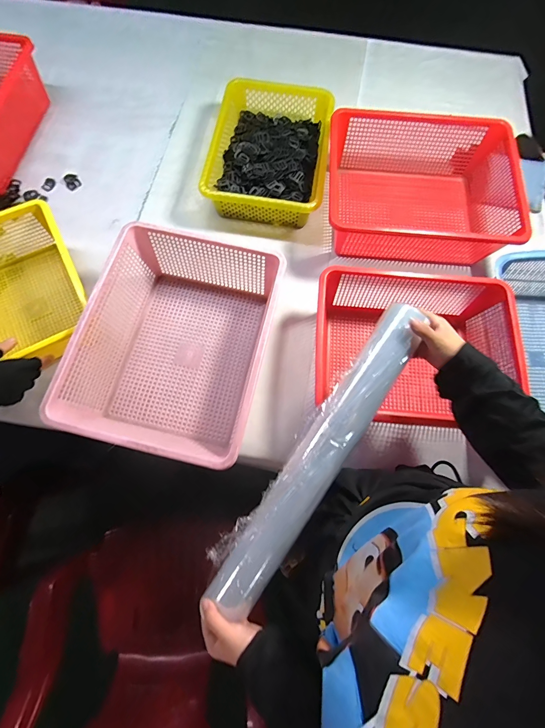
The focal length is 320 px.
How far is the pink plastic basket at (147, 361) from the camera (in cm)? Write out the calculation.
Edges: (186, 233), (133, 449)
Real span ≈ 40.7 cm
Apparent span = √((186 − 133)² + (449 − 233)²) = 222 px
Depth = focal length × real span / apparent span = 320 × 40.7 / 222 = 58.7 cm
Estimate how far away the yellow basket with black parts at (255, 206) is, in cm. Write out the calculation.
Edges: (274, 83), (256, 222)
Real span ≈ 32.4 cm
Apparent span = √((274 − 256)² + (222 − 83)²) = 140 px
Depth = focal length × real span / apparent span = 320 × 32.4 / 140 = 74.1 cm
